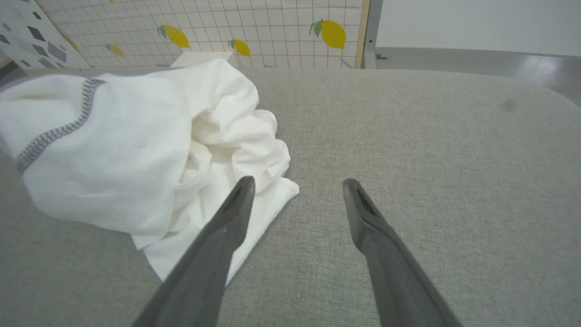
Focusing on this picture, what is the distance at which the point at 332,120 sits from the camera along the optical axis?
0.241 m

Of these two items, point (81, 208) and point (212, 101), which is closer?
point (81, 208)

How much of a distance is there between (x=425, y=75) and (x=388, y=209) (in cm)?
21.6

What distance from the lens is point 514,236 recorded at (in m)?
0.153

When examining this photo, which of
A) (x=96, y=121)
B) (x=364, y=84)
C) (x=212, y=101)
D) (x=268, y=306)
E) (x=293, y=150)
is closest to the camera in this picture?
(x=96, y=121)

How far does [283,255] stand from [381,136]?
147mm

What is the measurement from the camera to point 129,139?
0.130 m

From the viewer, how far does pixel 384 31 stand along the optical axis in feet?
2.683

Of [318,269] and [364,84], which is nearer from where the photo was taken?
[318,269]

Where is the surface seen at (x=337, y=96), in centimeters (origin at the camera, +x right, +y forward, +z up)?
(5.9, 27.1, 8.2)

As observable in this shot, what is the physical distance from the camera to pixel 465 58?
0.843 m

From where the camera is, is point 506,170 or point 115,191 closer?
point 115,191

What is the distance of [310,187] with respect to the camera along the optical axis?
19.1 cm

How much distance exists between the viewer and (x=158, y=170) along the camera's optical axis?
0.138 m

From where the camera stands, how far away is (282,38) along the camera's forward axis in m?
0.759

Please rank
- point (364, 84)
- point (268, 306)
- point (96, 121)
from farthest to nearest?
point (364, 84) → point (268, 306) → point (96, 121)

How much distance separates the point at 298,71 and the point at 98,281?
31.7 cm

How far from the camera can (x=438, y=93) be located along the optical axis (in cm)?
26.1

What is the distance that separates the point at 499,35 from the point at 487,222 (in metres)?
0.964

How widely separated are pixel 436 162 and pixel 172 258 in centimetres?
22.9

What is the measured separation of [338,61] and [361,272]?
77.5 centimetres

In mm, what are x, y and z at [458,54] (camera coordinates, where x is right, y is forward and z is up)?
(654, 838, 420)

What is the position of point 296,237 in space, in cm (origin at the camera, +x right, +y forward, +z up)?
(0.5, 16.7, -5.6)
